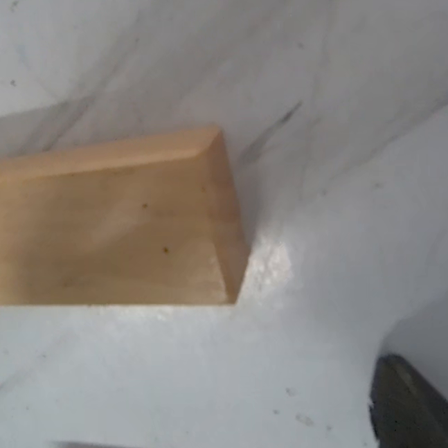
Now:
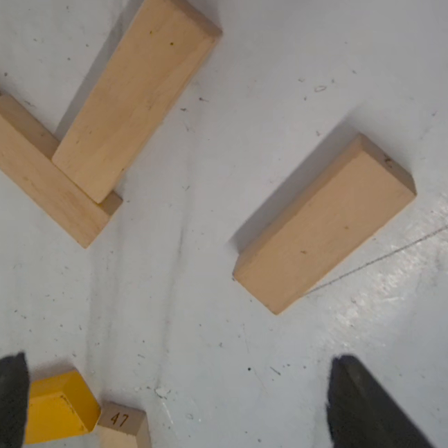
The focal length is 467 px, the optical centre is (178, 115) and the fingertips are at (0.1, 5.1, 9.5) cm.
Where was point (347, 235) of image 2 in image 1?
out of view
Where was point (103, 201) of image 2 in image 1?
out of view
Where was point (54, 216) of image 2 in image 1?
out of view
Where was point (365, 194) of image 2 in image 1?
out of view
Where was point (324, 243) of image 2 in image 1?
out of view
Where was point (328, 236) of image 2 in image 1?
out of view
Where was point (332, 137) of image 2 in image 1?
out of view
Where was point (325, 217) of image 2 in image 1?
out of view
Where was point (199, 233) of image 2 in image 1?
[21, 404]
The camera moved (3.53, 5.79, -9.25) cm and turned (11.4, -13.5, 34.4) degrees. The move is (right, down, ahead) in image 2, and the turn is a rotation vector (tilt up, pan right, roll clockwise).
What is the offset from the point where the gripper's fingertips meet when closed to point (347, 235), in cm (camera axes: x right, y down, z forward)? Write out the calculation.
Same point in image 1: out of view, so can't triangulate
Depth ≈ 17.3 cm
Right of the camera ≈ 6.3 cm
Down from the camera ≈ 4.1 cm
From the fingertips = (right, down, depth) − fingertips = (6.3, 4.1, 17.3) − (0.1, 5.1, 9.5) = (6.2, -1.0, 7.8) cm
Between the fingers? no
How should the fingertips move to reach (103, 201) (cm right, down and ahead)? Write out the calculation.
Same point in image 1: out of view, so can't triangulate
Depth ≈ 21.3 cm
Right of the camera ≈ -3.4 cm
Down from the camera ≈ 3.7 cm
From the fingertips = (right, down, depth) − fingertips = (-3.4, 3.7, 21.3) − (0.1, 5.1, 9.5) = (-3.5, -1.4, 11.8) cm
Between the fingers? no
